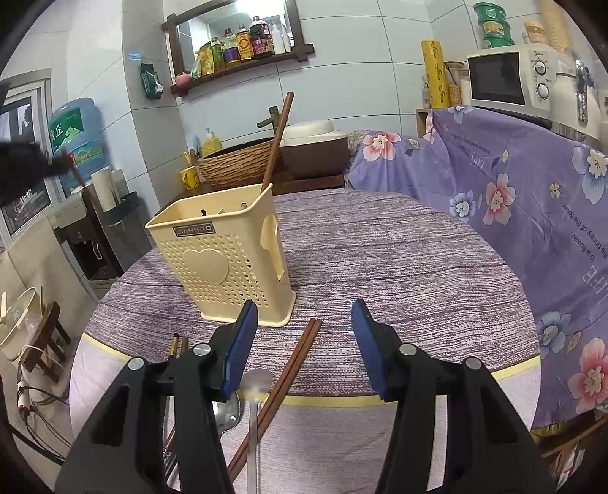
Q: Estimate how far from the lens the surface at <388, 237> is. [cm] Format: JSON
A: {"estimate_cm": 38.5}
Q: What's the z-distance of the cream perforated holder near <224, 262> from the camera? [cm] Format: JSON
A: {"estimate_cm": 22.3}
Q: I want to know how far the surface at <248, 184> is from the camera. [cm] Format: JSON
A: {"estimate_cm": 85.6}
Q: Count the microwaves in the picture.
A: One microwave.
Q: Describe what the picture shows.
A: A robot gripper with two dark fingers reaches over a round table holding a cream perforated utensil holder, chopsticks and spoons, with a microwave on a purple floral cloth and a shelf of bottles in the background.
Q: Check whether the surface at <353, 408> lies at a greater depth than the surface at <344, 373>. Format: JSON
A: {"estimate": false}
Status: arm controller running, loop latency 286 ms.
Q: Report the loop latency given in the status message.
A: 286 ms
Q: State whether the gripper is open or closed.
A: The gripper is open.
